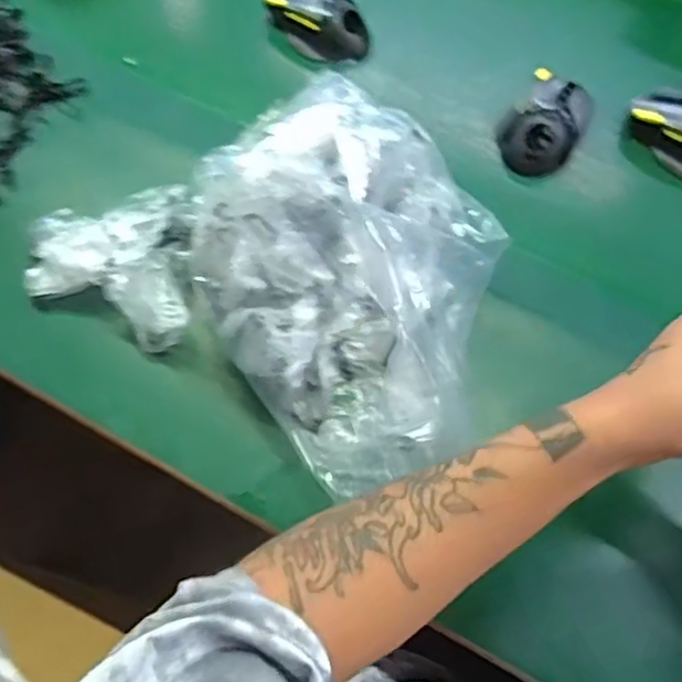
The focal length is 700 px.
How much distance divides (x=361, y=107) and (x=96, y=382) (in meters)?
0.29

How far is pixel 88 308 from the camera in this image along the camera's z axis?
22.21 inches

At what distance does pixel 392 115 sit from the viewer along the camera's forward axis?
1.678 ft

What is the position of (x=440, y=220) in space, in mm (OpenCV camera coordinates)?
(77, -93, 537)

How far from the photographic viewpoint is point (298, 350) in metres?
0.51

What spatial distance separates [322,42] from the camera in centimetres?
67.9

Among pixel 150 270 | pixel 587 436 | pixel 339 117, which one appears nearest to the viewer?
pixel 587 436

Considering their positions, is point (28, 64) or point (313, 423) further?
point (28, 64)

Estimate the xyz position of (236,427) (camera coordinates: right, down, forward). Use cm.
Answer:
(-8.0, 6.6, 53.4)

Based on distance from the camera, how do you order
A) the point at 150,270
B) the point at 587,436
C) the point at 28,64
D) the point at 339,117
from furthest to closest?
the point at 28,64 > the point at 150,270 > the point at 339,117 > the point at 587,436

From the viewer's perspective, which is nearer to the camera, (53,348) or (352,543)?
(352,543)

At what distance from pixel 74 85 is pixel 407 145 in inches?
13.29

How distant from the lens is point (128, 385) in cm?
55.1

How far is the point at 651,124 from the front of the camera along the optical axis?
0.63 meters

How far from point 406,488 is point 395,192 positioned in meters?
0.24

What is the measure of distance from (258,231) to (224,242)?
2.6cm

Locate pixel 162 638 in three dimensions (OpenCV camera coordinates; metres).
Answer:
(-0.080, 0.133, 0.313)

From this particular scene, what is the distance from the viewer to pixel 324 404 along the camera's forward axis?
52.3cm

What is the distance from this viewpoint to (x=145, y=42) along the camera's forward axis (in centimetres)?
111.6

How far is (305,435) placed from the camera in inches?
19.89

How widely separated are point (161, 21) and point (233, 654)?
1027 mm

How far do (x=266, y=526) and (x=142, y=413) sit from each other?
0.13 meters
